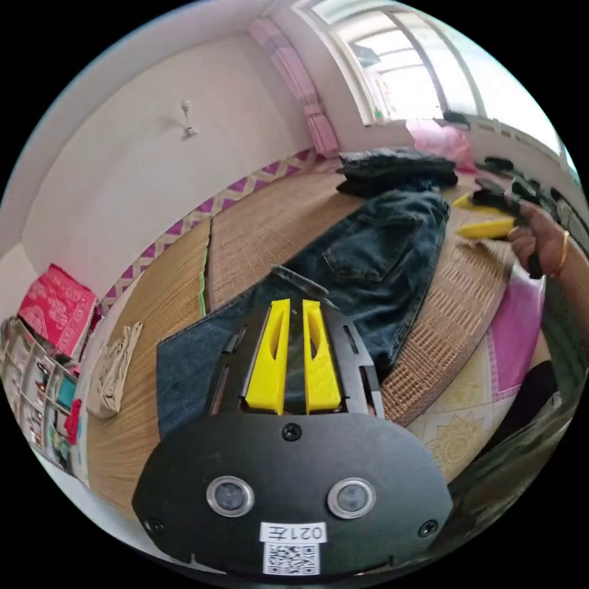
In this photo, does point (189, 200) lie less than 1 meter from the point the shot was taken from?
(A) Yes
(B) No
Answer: B
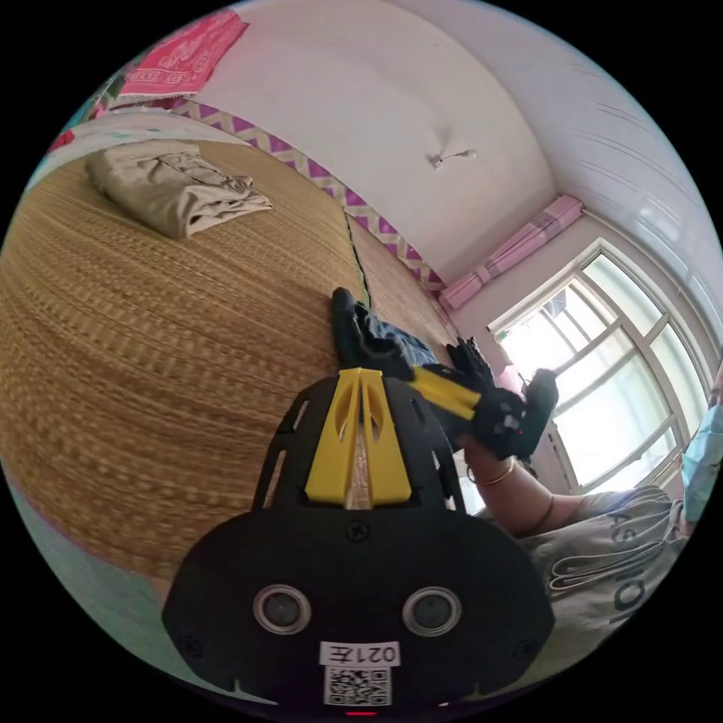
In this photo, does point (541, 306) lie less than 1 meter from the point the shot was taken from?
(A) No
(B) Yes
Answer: A
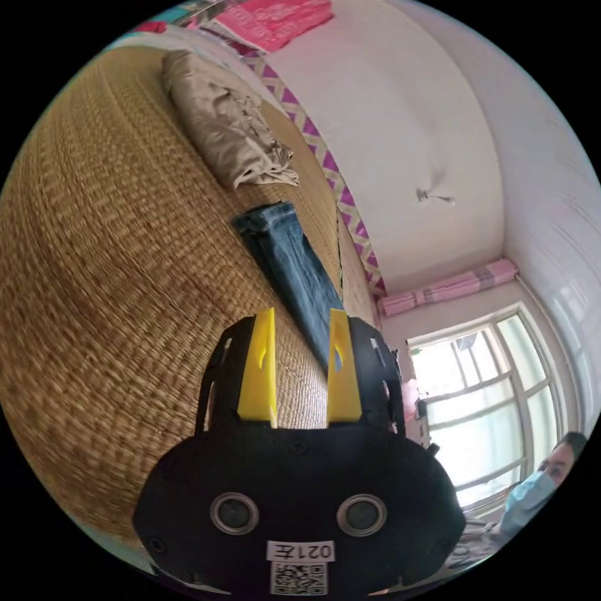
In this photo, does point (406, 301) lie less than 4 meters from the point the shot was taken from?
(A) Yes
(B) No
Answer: A
